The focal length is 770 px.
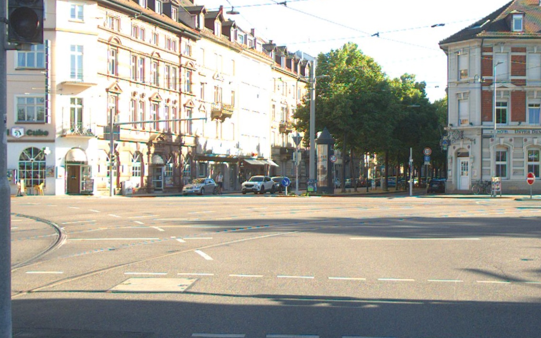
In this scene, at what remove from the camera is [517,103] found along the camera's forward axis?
187 feet

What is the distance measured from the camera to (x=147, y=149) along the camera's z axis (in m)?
67.9

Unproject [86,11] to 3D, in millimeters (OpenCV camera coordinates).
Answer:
(-13854, -11347, 59335)

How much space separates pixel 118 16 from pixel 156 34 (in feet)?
22.9

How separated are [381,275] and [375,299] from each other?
2.01 m

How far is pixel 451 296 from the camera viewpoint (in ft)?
30.3

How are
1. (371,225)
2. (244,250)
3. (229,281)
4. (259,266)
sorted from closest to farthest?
(229,281) → (259,266) → (244,250) → (371,225)

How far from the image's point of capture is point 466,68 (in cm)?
5811

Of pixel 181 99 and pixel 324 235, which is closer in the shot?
pixel 324 235

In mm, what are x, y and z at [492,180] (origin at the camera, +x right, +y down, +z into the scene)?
(15271, 783, 52406)

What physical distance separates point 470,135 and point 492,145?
169 centimetres

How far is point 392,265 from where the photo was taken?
12080mm

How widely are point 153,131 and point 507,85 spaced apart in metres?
30.6

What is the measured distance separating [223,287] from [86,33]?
5254 centimetres

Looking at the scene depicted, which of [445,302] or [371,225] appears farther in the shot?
[371,225]

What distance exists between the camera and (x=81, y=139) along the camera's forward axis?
59.1 m

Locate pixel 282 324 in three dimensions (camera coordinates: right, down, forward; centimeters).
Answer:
(12, 144, 751)

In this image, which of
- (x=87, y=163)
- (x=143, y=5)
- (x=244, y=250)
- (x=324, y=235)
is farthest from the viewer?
(x=143, y=5)

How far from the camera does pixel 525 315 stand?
8039 mm

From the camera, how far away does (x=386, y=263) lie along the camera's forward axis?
40.7 feet

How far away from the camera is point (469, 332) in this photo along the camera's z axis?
7.20 meters

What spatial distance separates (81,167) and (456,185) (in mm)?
28656

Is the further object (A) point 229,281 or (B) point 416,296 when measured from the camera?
(A) point 229,281
